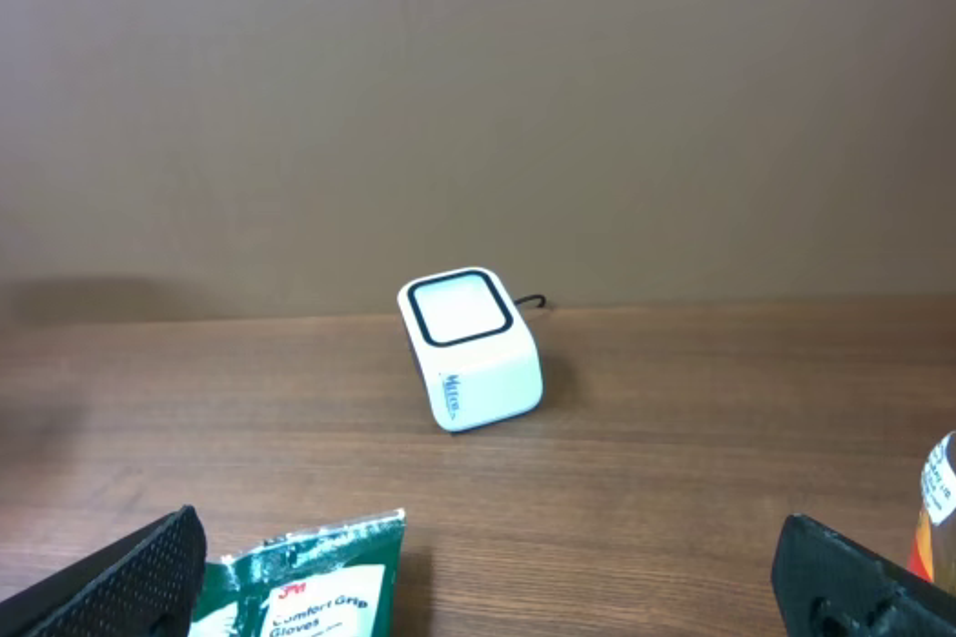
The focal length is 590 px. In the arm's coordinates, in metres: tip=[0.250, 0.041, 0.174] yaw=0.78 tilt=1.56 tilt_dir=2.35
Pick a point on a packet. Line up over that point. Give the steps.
Packet: pixel (295, 599)
Spot straight below the gripper: below the image
Gap right in the image ≈ -0.118 m
Gap up in the image ≈ 0.137 m
Image right, in the arm's axes = (cos(yaw), sin(yaw)) = (cos(0.78), sin(0.78)) = (0.711, 0.703)
Image up, in the arm's axes = (-sin(yaw), cos(yaw)) = (-0.703, 0.711)
Move = gap right * image right + gap up * image up = -0.118 * (0.711, 0.703) + 0.137 * (-0.703, 0.711) = (-0.180, 0.014) m
New position = tip + move = (0.250, 0.041) + (-0.180, 0.014) = (0.070, 0.055) m
Distance to move = sqrt((-0.180)^2 + 0.014^2) = 0.181 m
Lined up to begin with (within 0.02 m)? 0.181 >= 0.02, so no
